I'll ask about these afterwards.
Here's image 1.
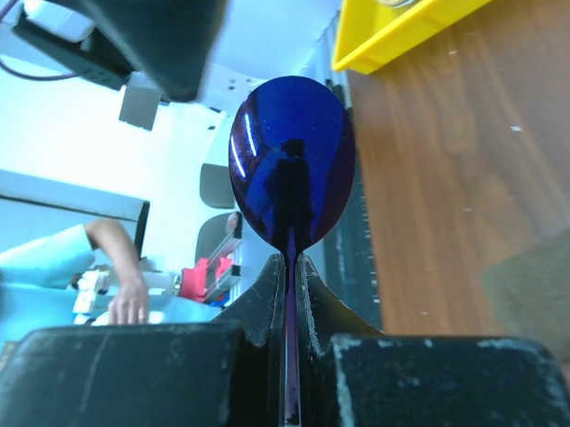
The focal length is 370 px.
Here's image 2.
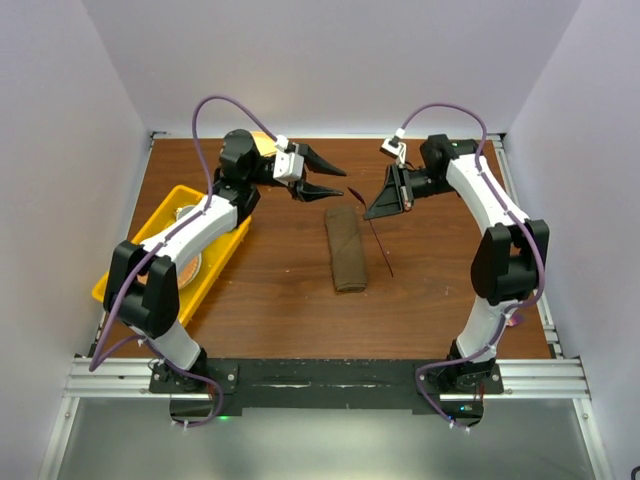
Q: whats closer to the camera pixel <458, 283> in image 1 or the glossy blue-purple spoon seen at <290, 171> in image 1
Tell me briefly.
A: I'd say the glossy blue-purple spoon seen at <290, 171> in image 1.
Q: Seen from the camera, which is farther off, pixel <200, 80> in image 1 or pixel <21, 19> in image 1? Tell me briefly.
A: Pixel <21, 19> in image 1 is the farther one.
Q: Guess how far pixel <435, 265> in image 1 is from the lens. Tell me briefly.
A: Its depth is about 39.8cm.
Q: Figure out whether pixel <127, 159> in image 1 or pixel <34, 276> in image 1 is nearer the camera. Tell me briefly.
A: That would be pixel <34, 276> in image 1.
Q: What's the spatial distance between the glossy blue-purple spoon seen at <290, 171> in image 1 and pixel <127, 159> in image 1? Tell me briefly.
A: My estimate is 278.0cm.
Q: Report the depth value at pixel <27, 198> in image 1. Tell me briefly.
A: Approximately 251.0cm.
